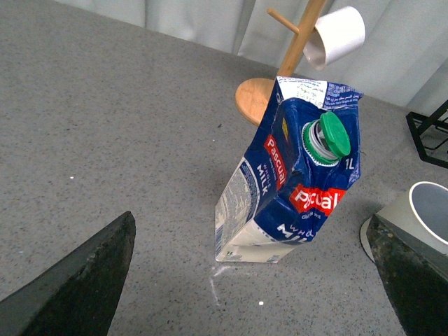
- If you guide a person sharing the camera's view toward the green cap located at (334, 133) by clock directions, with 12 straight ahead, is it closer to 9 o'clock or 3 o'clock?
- 3 o'clock
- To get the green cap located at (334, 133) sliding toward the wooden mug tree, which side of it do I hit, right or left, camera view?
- right
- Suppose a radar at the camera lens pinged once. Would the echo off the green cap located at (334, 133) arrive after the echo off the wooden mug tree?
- no
